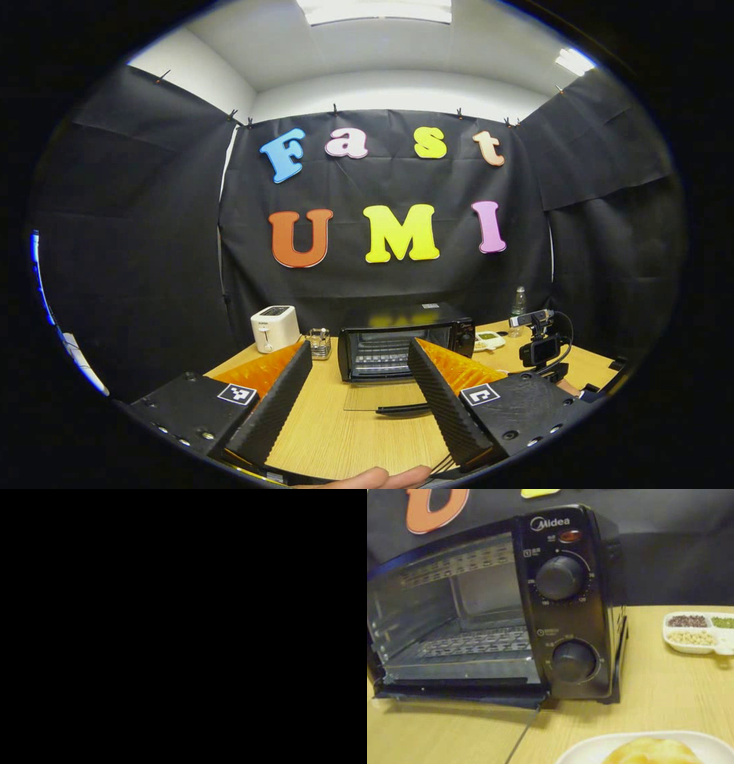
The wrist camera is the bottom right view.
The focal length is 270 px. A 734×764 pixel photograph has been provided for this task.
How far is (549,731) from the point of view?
0.23 m

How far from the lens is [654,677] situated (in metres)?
0.28

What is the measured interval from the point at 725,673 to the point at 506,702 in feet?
0.82

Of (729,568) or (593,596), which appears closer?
(593,596)

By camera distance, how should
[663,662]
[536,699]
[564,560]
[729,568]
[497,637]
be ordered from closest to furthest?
[564,560] < [536,699] < [663,662] < [497,637] < [729,568]

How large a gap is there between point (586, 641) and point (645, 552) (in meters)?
0.51

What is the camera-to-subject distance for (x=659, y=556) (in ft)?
2.04

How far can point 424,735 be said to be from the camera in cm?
26.3

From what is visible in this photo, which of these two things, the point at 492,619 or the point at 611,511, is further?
the point at 611,511

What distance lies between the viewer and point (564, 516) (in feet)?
0.61

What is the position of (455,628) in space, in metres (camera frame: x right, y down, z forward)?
(-0.176, -0.004, 0.466)

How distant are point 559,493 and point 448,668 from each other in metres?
0.57

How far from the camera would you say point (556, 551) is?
0.20 meters

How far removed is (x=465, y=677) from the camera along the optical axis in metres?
0.32

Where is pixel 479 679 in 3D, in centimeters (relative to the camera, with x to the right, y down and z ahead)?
(-8.5, 6.4, 30.1)

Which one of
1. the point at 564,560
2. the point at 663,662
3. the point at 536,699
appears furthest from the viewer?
the point at 663,662

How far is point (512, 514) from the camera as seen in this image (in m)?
0.70

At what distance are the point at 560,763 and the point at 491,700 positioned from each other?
0.12m

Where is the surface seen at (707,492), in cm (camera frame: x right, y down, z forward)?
(34.4, -42.2, 52.2)

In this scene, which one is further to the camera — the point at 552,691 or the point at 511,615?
the point at 511,615

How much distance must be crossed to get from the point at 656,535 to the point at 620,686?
20.41 inches

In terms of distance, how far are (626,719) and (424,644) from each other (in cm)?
34.6

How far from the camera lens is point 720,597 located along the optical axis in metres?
0.60
